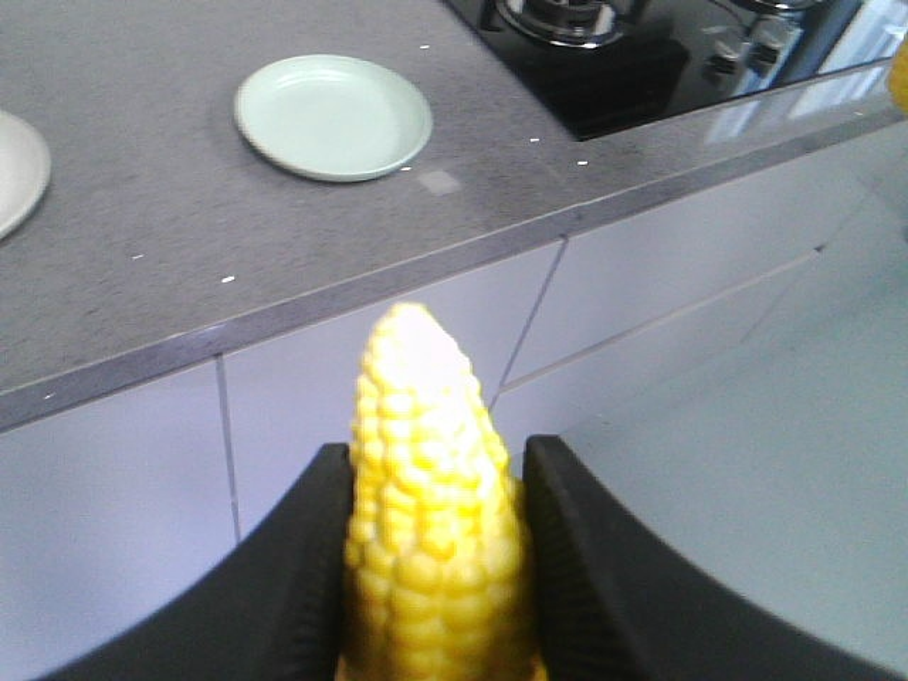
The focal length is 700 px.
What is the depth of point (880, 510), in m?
1.585
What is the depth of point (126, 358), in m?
0.546
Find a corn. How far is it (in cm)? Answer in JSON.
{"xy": [436, 554], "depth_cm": 8.5}
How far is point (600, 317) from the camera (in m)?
1.037
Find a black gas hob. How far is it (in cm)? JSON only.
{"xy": [613, 64], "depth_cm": 92.6}
